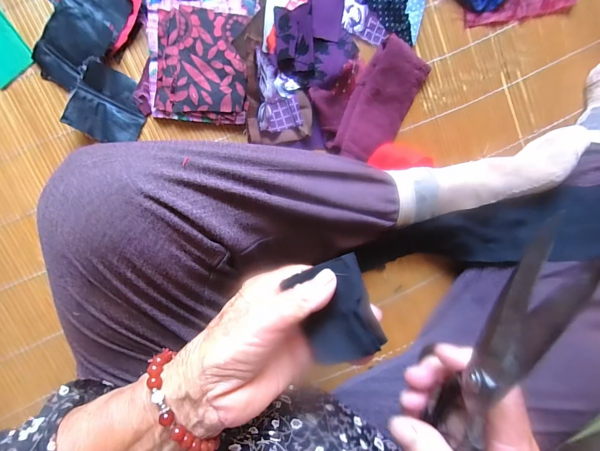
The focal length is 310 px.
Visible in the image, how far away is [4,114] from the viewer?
1.077 feet

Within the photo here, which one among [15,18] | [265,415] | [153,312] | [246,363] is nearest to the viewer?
[246,363]

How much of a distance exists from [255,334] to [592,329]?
34.4 centimetres

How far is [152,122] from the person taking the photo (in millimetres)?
340

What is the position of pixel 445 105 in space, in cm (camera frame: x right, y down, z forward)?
(18.4, -15.2, 38.8)

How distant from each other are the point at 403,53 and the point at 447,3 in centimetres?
9.4

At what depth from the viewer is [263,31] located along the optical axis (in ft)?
1.102

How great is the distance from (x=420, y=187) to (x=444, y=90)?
0.480ft

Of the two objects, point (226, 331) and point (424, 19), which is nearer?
point (226, 331)

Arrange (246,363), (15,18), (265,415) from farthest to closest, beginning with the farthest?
(15,18), (265,415), (246,363)

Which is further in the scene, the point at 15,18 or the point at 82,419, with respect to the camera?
the point at 15,18

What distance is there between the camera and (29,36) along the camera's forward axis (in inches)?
12.36

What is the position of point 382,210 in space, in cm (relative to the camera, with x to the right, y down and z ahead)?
(8.6, -1.5, 32.1)

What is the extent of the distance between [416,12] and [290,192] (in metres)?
0.280

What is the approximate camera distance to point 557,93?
15.98 inches

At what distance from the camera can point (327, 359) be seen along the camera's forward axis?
8.34 inches

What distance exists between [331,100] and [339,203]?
5.55 inches

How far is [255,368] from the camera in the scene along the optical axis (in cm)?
18.2

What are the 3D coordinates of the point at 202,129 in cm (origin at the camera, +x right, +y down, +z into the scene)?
(-11.0, -10.9, 34.8)

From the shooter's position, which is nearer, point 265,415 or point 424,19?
point 265,415

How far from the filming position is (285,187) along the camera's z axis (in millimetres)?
264

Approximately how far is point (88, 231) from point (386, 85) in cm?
33.2

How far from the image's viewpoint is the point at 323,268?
0.205 meters
